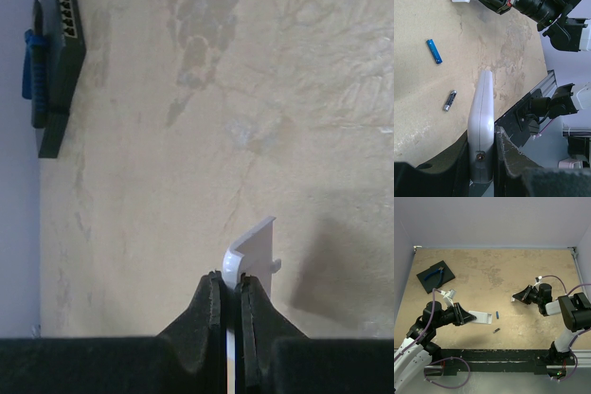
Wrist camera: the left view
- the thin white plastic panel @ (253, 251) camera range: 15 cm
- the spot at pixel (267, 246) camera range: 16 cm
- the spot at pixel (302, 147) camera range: 17 cm
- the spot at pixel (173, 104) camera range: 28 cm
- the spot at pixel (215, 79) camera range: 23 cm
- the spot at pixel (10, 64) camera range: 73 cm
